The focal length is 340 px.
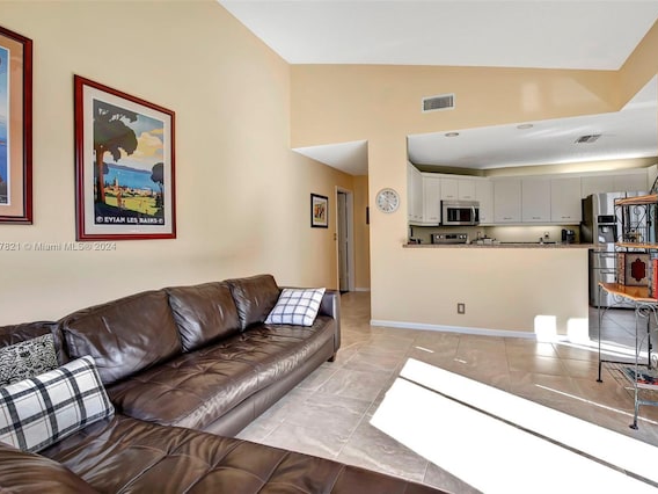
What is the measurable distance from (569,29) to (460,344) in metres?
2.97

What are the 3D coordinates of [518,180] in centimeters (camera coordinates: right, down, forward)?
(339, -119, 606)

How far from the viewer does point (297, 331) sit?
8.79 feet

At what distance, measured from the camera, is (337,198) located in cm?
666

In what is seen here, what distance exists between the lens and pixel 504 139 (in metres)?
4.38

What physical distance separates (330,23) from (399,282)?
2.93m

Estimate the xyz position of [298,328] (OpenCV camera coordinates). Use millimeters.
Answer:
(-241, 649, 2740)

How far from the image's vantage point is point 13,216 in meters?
1.98

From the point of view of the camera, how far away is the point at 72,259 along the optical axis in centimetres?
229

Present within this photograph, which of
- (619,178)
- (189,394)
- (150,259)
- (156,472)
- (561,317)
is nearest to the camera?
(156,472)

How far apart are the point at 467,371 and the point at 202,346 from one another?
2.08 meters

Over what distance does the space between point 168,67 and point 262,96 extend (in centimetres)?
138

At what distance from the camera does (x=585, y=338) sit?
3.53 meters

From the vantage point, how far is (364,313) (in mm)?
5081

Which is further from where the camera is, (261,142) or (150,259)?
(261,142)

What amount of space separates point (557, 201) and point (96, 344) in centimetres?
671

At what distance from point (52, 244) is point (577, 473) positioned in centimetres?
313

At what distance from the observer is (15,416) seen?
1191 millimetres

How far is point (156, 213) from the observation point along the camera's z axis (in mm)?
2853

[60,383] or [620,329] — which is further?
[620,329]

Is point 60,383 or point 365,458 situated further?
point 365,458

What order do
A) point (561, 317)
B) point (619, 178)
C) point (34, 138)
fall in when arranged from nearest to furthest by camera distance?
point (34, 138) → point (561, 317) → point (619, 178)

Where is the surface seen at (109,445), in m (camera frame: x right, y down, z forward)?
(-0.79, 0.72, 1.27)
